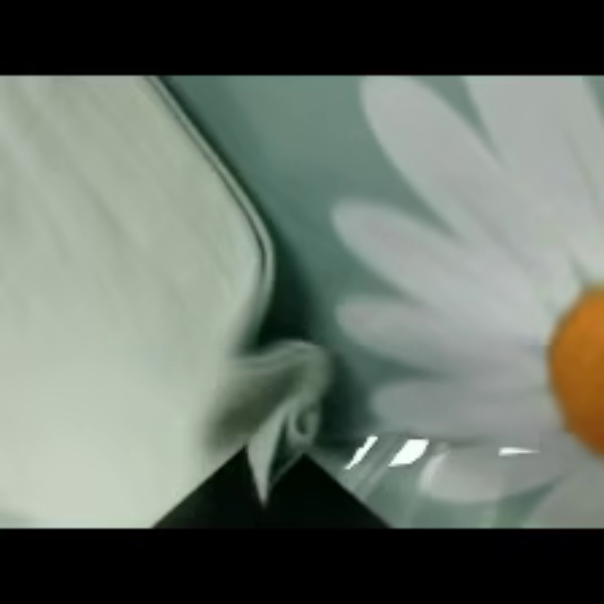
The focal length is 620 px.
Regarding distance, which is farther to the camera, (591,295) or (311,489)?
(311,489)

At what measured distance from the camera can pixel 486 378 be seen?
11.1cm

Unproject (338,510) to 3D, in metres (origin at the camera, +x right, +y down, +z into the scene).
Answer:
(0.017, 0.039, 0.139)

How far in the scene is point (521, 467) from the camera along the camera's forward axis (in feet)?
0.390

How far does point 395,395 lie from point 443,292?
0.032m

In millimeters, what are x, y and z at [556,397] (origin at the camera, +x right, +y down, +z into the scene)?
(49, 10, 103)

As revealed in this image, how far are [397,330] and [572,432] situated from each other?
0.034 metres

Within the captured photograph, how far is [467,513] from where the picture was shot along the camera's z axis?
137 mm

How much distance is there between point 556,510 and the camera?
11.9cm

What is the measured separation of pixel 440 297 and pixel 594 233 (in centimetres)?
2.8

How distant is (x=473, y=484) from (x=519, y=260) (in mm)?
57

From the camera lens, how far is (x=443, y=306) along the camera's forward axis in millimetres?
106

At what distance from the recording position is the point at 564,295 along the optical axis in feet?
0.301

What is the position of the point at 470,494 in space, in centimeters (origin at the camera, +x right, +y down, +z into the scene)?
(4.5, 3.4, 13.2)

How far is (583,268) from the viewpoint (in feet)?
0.286

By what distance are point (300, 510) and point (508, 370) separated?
0.060 metres

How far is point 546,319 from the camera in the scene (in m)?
0.096

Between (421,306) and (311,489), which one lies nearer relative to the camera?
(421,306)

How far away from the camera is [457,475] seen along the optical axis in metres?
0.132
